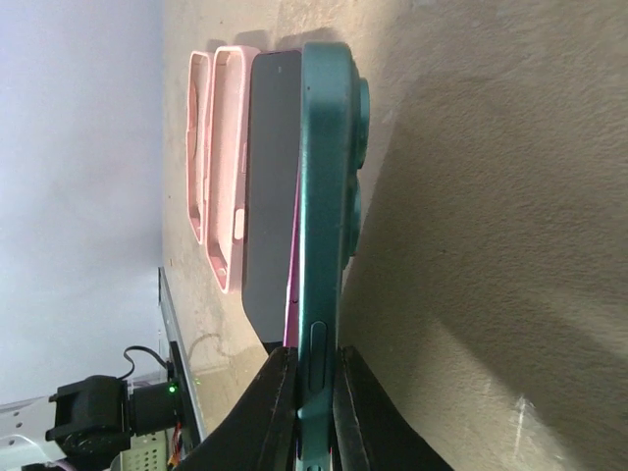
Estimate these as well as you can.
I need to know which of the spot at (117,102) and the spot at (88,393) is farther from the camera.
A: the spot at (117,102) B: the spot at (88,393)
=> A
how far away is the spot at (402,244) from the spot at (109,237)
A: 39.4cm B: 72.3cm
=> B
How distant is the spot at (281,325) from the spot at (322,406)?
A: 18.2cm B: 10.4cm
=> B
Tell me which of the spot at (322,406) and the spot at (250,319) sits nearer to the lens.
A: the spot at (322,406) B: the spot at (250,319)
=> A
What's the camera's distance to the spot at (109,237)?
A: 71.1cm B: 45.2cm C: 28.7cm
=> A
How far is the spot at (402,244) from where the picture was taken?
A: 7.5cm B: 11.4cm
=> B
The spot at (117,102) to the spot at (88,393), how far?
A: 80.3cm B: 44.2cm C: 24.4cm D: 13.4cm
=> B
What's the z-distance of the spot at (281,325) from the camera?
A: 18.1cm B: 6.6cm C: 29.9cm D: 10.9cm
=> A
